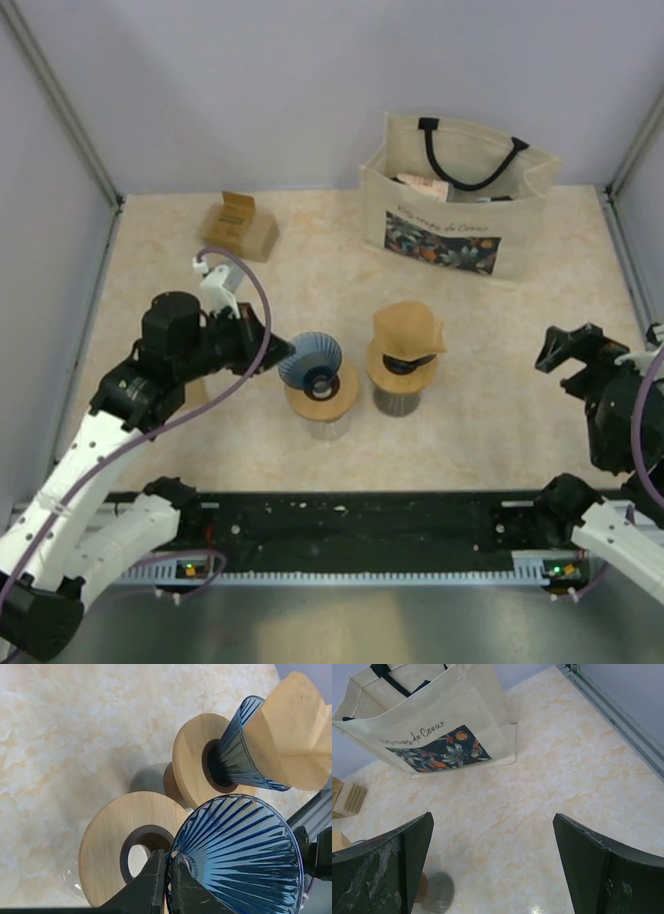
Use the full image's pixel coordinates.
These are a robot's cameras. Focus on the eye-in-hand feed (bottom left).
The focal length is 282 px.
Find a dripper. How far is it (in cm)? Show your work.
Position in the image: (237, 856)
Endpoints: (194, 812), (301, 898)
Span in pixels = sqrt((301 - 194)**2 + (898 - 812)**2) = 137 px
Real span ~ 7.8 cm
Depth = focal length * real span / span in pixels = 282 * 7.8 / 137 = 16.1 cm
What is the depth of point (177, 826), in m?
0.257
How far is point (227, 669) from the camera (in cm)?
56.7
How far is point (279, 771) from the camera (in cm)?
22.2
